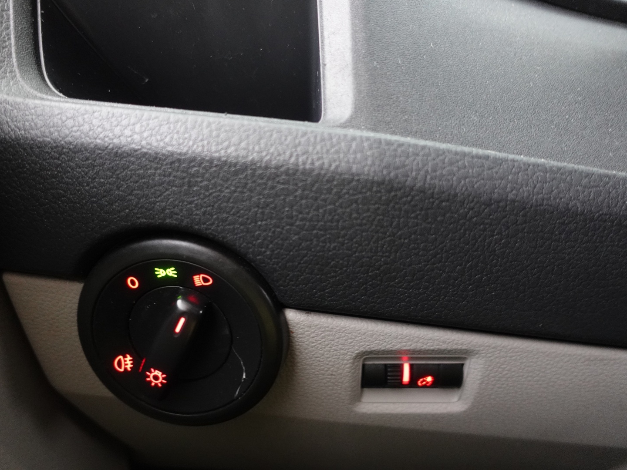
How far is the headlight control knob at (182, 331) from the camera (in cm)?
17.2
